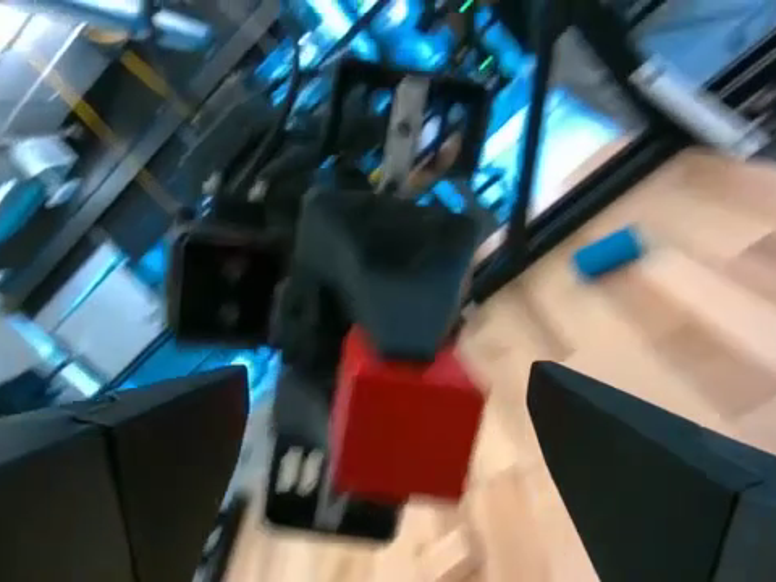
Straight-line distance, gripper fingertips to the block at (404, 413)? 9mm
